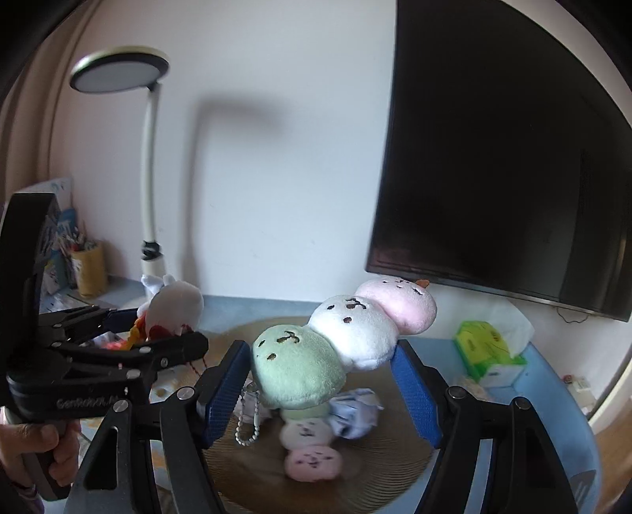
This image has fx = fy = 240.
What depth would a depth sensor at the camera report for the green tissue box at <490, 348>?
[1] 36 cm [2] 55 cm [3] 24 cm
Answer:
[1]
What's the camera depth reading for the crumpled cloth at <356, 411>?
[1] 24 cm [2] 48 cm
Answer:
[1]
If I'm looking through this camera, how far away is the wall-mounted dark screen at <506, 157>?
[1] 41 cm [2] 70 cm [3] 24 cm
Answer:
[3]
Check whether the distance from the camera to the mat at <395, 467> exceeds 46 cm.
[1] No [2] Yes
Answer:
[1]
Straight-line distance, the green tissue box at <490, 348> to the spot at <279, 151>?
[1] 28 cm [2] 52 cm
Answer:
[2]
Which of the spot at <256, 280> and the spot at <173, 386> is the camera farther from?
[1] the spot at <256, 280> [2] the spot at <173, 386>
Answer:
[1]
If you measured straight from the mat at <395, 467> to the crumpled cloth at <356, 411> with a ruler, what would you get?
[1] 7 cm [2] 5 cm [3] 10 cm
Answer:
[3]
